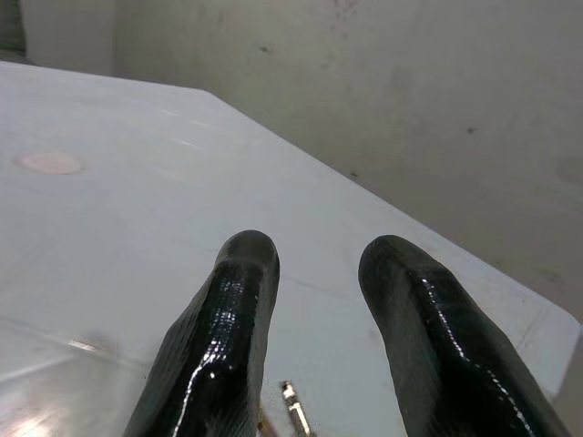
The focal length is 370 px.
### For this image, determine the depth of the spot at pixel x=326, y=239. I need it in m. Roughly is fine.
0.36 m

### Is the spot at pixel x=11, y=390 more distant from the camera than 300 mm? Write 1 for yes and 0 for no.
0

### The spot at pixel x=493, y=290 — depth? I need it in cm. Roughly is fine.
38 cm

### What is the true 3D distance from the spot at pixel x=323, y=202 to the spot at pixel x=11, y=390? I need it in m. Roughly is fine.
0.34 m

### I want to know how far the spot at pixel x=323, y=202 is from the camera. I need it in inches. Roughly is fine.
18 in

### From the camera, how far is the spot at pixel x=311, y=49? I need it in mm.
873 mm

